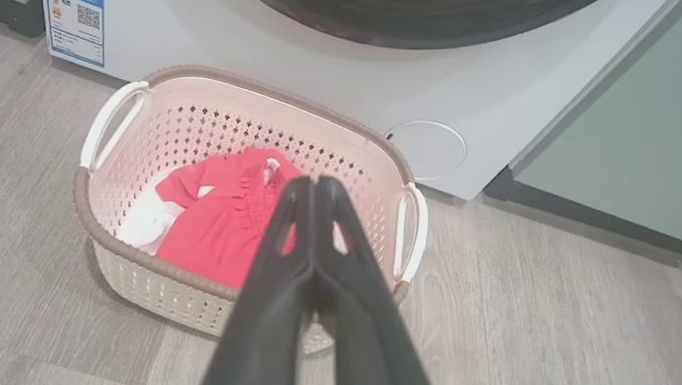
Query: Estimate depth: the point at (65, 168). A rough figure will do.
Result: 0.57 m
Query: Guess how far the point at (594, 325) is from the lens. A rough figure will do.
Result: 0.72 m
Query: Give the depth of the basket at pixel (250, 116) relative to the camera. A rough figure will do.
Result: 0.56 m
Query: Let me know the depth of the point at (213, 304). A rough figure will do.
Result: 0.42 m
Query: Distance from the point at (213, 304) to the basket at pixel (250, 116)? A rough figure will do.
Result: 0.23 m
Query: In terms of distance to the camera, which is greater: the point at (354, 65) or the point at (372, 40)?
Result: the point at (354, 65)
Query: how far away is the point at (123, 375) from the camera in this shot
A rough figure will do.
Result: 0.47 m
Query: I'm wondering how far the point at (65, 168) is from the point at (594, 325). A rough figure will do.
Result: 0.74 m
